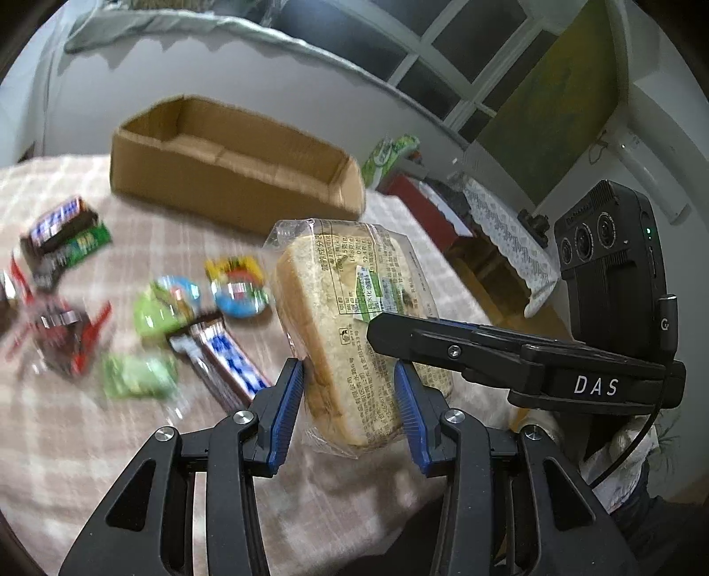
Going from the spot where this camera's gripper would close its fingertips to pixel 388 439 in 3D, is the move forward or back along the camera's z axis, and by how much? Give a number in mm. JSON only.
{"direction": "back", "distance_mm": 18}

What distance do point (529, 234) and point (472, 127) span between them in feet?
4.188

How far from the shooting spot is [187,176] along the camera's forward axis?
180 millimetres

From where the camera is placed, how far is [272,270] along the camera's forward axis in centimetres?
13.0

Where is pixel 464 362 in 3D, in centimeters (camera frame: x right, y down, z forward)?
(4.1, 2.4, 9.0)

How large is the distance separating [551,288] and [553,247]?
0.488 metres

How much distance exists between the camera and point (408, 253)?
0.507 feet

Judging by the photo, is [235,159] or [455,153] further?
[455,153]

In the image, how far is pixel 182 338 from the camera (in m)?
0.141

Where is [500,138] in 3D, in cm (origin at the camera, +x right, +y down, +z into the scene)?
(71.4, -73.6, 98.9)

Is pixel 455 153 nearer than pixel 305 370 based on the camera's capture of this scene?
No

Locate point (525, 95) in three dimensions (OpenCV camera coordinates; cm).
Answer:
(78.1, -88.5, 77.5)

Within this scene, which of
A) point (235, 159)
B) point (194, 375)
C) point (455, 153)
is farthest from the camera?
point (455, 153)

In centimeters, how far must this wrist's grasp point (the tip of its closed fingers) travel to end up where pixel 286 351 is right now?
7.2

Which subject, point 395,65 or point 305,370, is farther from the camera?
point 395,65

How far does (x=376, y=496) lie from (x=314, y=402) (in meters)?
0.095

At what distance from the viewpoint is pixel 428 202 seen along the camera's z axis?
813 mm

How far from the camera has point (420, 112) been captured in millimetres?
800

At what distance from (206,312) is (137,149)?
15.6 centimetres

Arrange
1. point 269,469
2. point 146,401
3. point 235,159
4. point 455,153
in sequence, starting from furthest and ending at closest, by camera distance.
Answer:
point 455,153, point 235,159, point 146,401, point 269,469

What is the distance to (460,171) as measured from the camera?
3.647 feet

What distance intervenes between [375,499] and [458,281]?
13.19 inches

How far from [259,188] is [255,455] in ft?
0.637

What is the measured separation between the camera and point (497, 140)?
38.99 inches

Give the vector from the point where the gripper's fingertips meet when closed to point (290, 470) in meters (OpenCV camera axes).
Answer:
(-0.034, 0.068, 0.003)

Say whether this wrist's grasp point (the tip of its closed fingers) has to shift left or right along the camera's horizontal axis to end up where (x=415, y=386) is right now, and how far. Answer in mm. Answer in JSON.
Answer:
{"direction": "right", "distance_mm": 25}

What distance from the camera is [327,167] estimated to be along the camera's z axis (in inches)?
13.83
